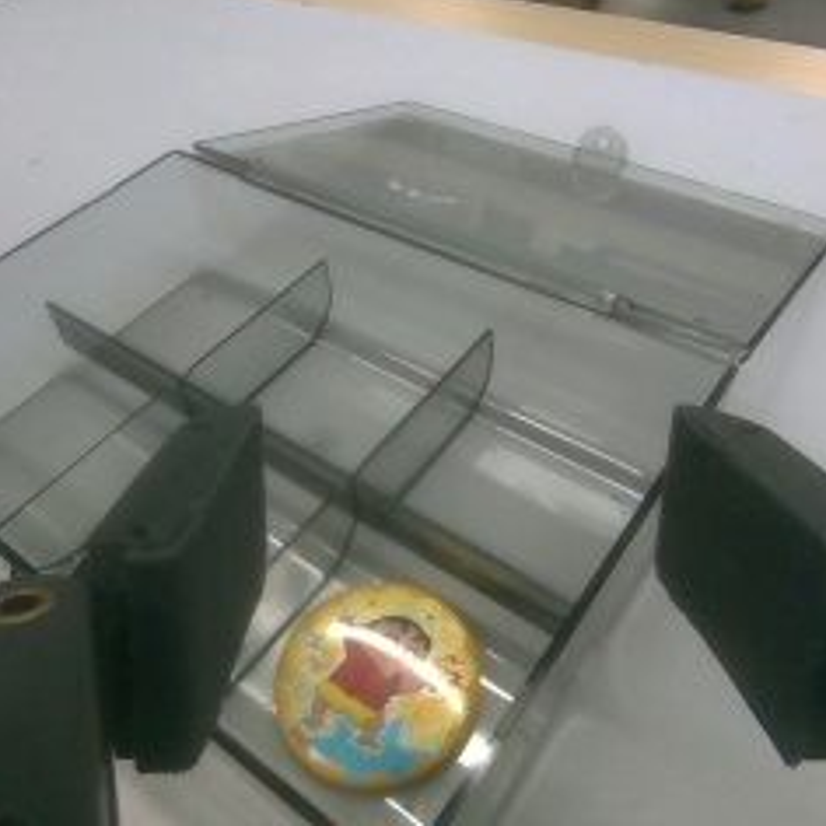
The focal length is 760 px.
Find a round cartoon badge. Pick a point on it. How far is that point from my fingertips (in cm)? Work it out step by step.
Where the fingertips would meet: at (458, 450), depth ≈ 11.2 cm
Round cartoon badge: at (379, 673), depth ≈ 15.9 cm
Forward = object depth − fingertip depth = 15.9 − 11.2 = 4.7 cm
Right of the fingertips ≈ -1.3 cm
Down from the fingertips ≈ 4.9 cm
Total distance = √(forward² + right² + down²) = √(4.7² + (-1.3)² + 4.9²) = 6.9 cm
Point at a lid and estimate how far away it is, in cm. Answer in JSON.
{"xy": [659, 250], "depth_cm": 26.2}
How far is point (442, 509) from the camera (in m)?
0.197
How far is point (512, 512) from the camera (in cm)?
19.4
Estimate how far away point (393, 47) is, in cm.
39.0
